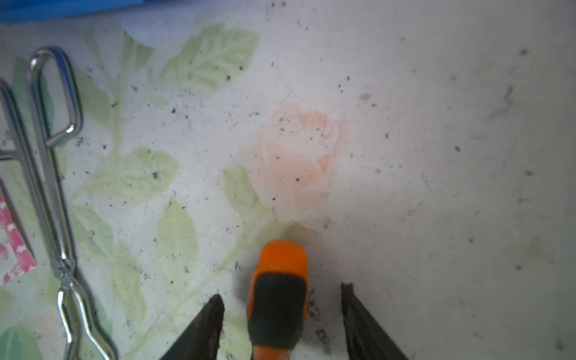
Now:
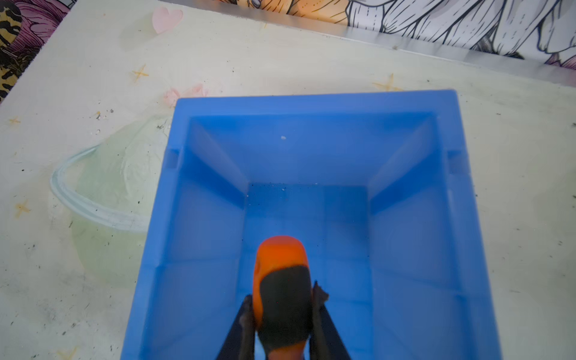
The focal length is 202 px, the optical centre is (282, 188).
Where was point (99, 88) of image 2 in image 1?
out of view
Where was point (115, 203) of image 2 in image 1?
out of view
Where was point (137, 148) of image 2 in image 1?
out of view
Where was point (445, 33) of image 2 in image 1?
out of view
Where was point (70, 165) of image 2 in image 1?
out of view
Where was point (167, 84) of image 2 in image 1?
out of view
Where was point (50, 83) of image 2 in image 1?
out of view
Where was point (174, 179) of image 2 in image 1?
out of view
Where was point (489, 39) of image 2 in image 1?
out of view
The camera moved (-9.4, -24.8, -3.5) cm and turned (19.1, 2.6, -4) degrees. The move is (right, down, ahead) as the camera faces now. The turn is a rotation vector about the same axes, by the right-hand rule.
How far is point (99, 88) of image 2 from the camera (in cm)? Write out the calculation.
In image 1: out of view, so can't triangulate
Depth by eye ≈ 28.6 cm
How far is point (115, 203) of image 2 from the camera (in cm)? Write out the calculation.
In image 1: out of view, so can't triangulate
Depth by eye ≈ 23.6 cm
